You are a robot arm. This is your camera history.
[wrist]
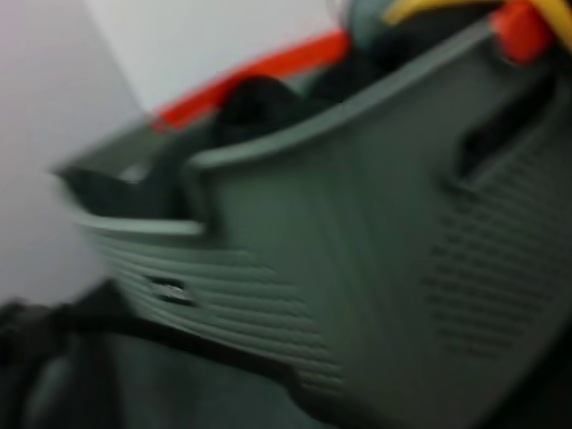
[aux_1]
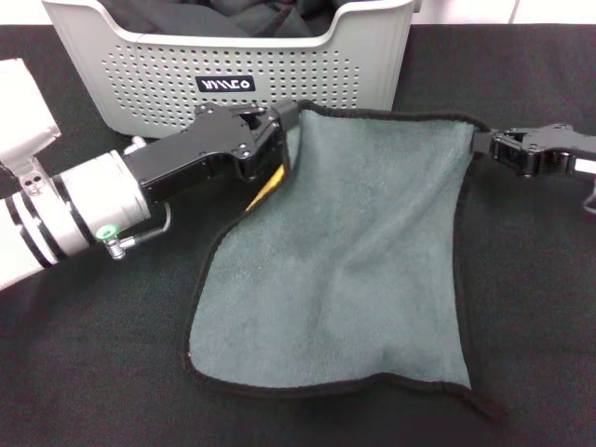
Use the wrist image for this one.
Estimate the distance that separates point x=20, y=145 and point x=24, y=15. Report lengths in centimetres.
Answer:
The direct distance between point x=20, y=145 and point x=24, y=15 works out to 17.0cm.
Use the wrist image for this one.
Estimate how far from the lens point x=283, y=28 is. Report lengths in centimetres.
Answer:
The scene depth at point x=283, y=28 is 71.1cm.
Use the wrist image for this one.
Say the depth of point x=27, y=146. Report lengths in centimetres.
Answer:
In camera coordinates, point x=27, y=146 has a depth of 79.5cm.
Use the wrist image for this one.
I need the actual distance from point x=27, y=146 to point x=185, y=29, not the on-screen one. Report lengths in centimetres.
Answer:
Measured in 3D, the distance from point x=27, y=146 to point x=185, y=29 is 25.9cm.
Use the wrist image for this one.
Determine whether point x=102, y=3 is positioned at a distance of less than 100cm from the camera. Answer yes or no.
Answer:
yes
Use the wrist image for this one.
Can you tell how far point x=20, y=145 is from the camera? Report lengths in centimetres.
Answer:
Point x=20, y=145 appears at a camera distance of 78.9cm.
